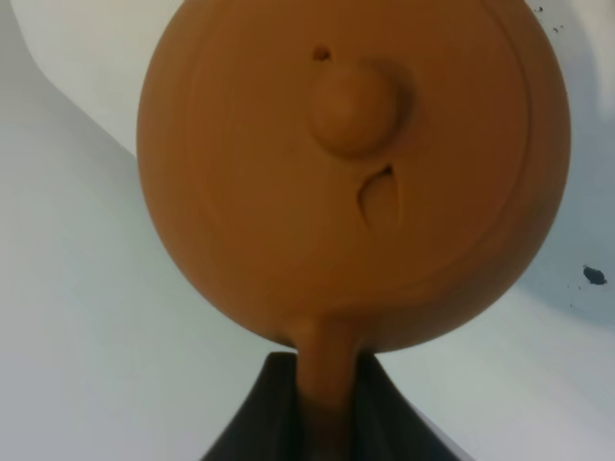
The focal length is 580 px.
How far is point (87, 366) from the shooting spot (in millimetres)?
443

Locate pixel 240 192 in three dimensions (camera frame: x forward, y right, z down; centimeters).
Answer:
(10.3, -1.3, -0.7)

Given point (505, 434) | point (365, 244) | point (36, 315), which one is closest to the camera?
point (365, 244)

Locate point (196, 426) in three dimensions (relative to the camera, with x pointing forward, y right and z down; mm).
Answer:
(421, -83, 139)

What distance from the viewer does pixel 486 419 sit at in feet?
1.111

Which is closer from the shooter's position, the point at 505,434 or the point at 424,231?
the point at 424,231

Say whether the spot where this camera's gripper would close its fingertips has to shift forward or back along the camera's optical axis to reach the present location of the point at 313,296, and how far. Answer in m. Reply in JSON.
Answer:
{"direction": "back", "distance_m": 0.023}

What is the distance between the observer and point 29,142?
1.815 feet

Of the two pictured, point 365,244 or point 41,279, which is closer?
point 365,244

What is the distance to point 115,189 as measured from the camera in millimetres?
526

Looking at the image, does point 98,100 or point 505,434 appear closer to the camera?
point 505,434

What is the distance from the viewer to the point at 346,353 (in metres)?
0.101

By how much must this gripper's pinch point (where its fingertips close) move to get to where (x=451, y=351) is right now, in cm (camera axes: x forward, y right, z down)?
(19.8, 7.3, 3.5)

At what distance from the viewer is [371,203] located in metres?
0.102

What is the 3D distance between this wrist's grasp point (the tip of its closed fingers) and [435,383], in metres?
0.254

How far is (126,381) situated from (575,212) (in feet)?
1.148

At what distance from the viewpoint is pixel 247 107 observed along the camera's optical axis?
0.103 metres

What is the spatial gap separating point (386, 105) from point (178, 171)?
0.039 metres

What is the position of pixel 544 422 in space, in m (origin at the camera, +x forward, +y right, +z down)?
(0.294, 0.116, 0.094)

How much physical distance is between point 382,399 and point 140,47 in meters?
0.338

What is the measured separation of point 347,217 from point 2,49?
62.7 centimetres

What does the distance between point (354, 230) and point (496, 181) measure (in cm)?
2.7

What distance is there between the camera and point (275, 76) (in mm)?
102

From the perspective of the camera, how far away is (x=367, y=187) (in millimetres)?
102

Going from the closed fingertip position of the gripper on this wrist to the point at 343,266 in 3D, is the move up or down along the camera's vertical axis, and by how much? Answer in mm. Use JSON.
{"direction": "up", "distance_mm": 24}

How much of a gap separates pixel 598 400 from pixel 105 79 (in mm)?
407

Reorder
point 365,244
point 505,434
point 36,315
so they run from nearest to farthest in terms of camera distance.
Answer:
point 365,244 → point 505,434 → point 36,315
